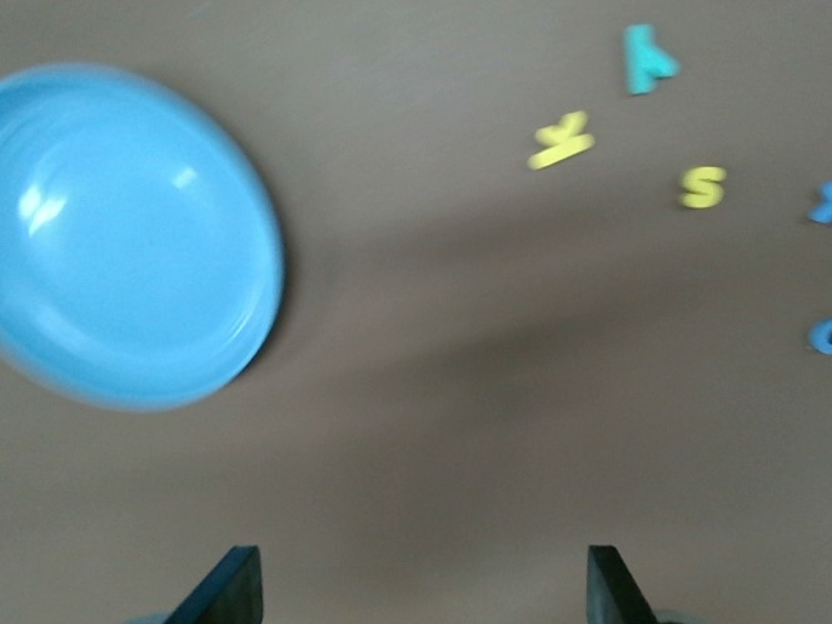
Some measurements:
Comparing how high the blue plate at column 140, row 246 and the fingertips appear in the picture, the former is higher.
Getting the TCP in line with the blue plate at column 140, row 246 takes 19.0 centimeters left and 11.0 centimeters up.
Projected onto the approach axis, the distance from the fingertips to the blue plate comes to 18.9 centimeters.
